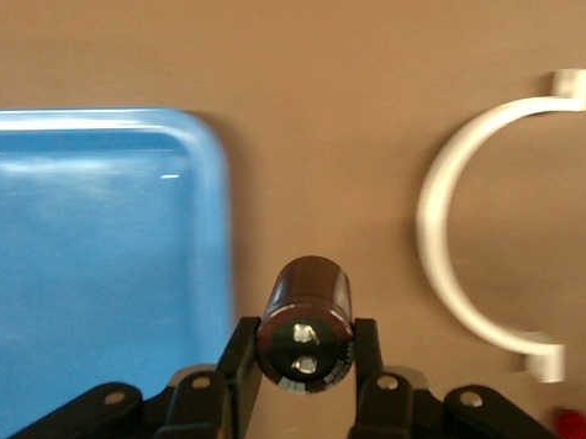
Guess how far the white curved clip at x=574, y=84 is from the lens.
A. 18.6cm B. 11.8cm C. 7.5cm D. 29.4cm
D.
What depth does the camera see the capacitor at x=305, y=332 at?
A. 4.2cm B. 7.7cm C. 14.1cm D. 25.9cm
C.
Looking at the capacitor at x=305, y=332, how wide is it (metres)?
0.027m
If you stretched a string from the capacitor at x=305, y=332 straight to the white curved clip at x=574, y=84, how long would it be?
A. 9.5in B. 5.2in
A.
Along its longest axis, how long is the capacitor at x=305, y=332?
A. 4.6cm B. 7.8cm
A.
